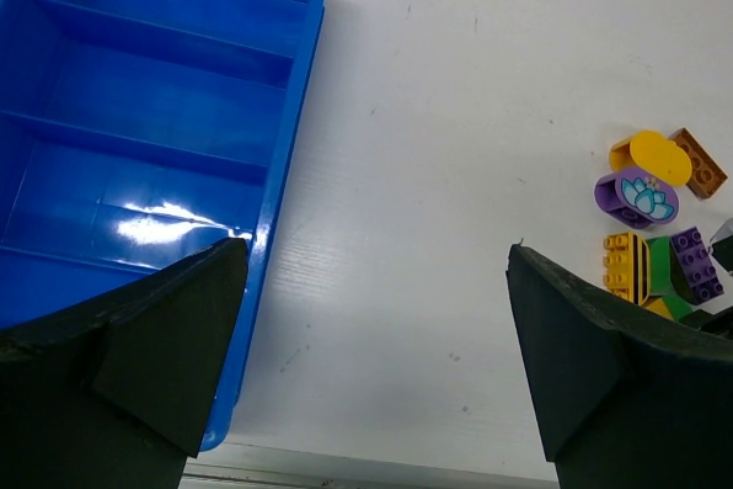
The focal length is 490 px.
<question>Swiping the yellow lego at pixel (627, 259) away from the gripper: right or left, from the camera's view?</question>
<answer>Right</answer>
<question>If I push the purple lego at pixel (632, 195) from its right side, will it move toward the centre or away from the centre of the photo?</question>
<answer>Toward the centre</answer>
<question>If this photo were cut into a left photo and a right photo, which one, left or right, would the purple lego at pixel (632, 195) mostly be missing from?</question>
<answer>Left</answer>
